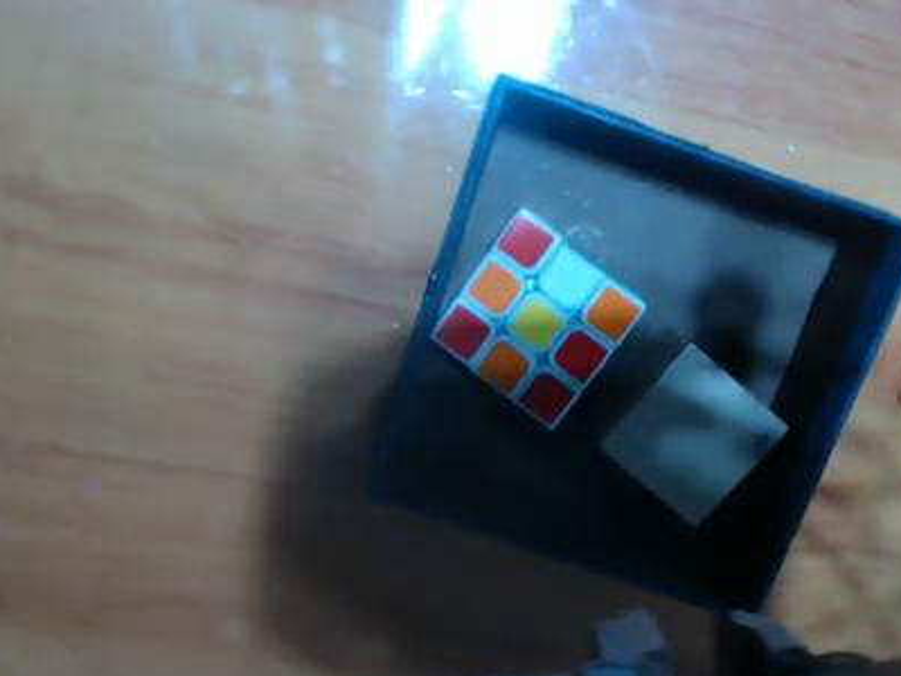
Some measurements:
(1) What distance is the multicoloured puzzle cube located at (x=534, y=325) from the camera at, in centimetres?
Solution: 34.8 cm, roughly.
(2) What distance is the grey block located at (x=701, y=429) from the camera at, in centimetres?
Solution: 36.5 cm, roughly.
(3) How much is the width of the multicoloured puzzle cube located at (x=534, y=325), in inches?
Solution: Approximately 2.1 in.
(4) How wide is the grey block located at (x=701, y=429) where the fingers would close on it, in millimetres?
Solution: 47 mm
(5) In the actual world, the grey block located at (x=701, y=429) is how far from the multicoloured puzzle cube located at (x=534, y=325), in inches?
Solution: About 2.8 in.
